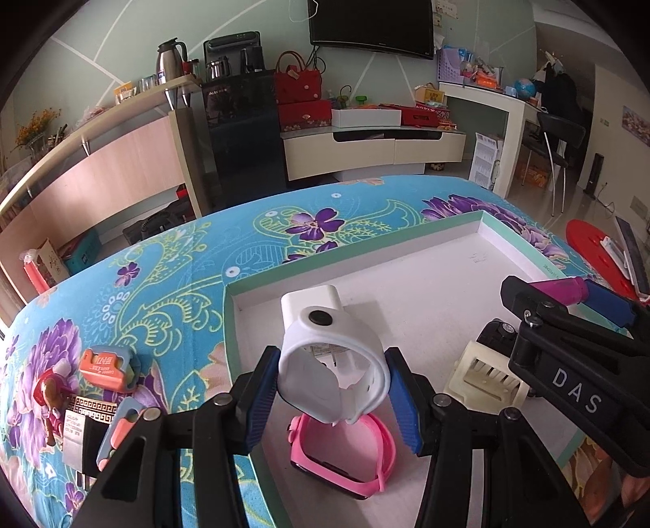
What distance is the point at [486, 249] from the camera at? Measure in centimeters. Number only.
24.2
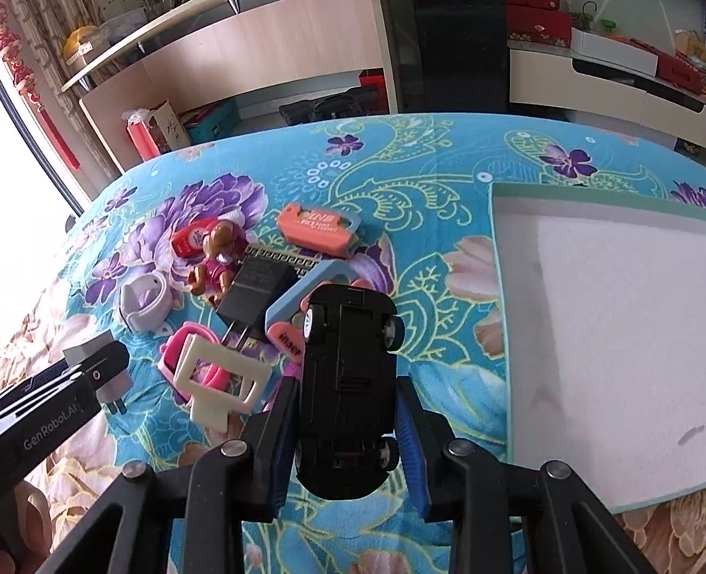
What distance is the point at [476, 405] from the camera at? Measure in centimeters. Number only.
16.7
